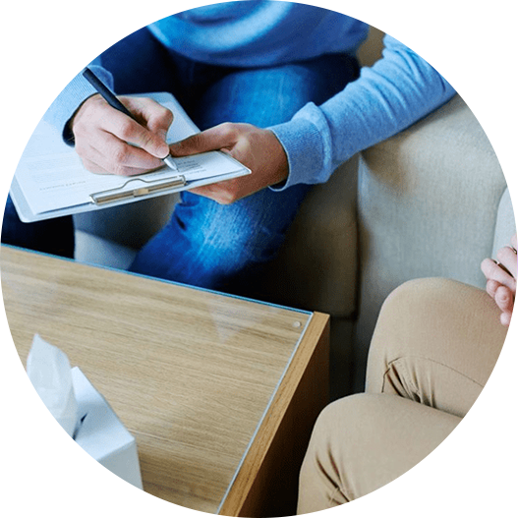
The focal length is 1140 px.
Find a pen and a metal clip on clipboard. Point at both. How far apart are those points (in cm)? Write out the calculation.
Pen: pixel (117, 105), depth ≈ 111.1 cm
Metal clip on clipboard: pixel (136, 192), depth ≈ 109.0 cm
Difference across the image ≈ 8.8 cm
Depth difference = 111.1 - 109.0 = 2.1 cm
Total distance = √(difference across the image² + depth difference²) = √(8.8² + 2.1²) = 9.0 cm
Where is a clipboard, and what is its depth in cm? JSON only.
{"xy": [107, 183], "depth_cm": 109.5}
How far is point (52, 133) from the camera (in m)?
1.124
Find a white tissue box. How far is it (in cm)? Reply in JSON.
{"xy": [104, 437], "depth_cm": 106.6}
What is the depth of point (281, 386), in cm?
117.4
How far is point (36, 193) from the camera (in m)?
1.096
